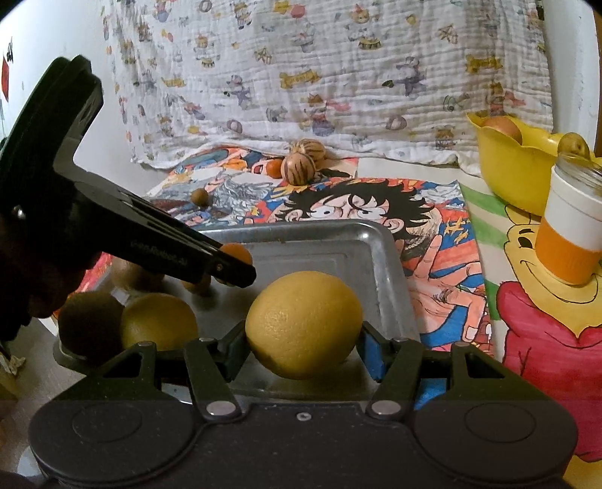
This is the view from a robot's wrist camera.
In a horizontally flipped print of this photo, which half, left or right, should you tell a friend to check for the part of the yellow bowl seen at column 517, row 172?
left
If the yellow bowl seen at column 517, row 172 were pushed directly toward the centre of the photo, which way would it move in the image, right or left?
left
